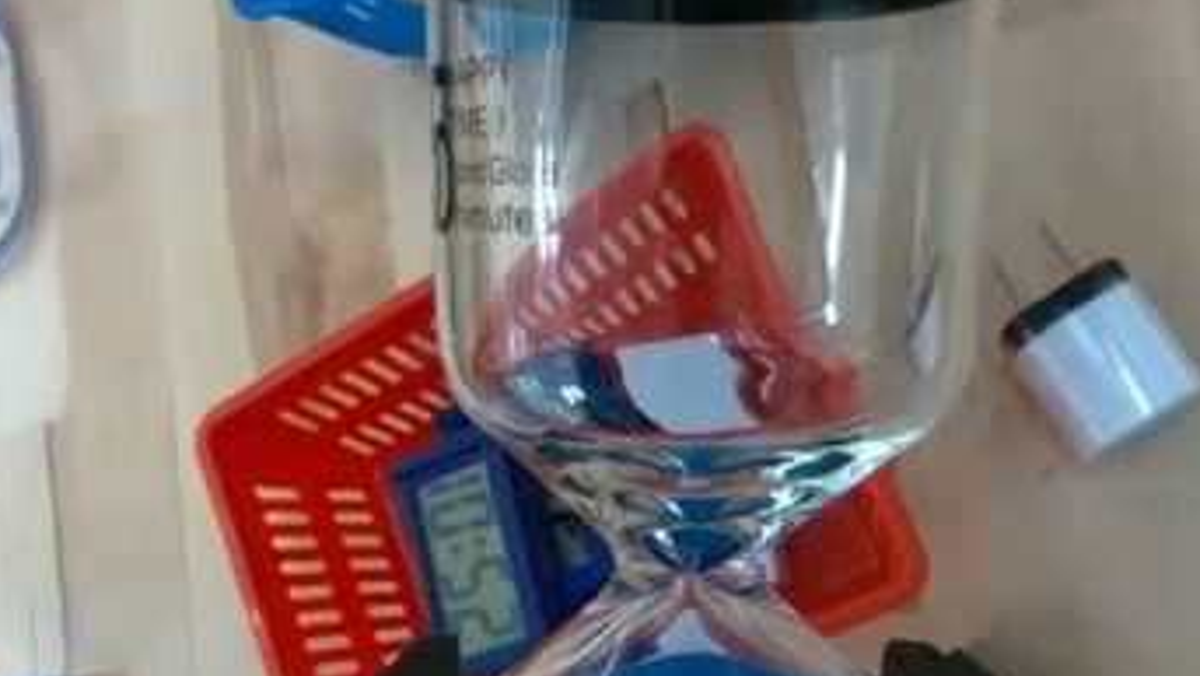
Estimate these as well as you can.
Question: Cutting a strip off one side of this photo to lose the sand timer but keep the white plug adapter, which side should I cut, right or left?
1: left
2: right
Answer: 1

Question: Should the camera pan right to bring the white plug adapter to the centre of the shot?
1: no
2: yes
Answer: 2

Question: Moving at the same steady speed straight from the camera, which could the gripper reach first, the sand timer or the white plug adapter?
1: the sand timer
2: the white plug adapter
Answer: 1

Question: To centre the red tray seen at column 320, row 520 in view, should the wrist camera pan right or left?
1: right
2: left
Answer: 2

Question: Suppose a radar at the camera lens pinged once. Would the echo off the sand timer arrive after the echo off the white plug adapter?
1: yes
2: no
Answer: 2

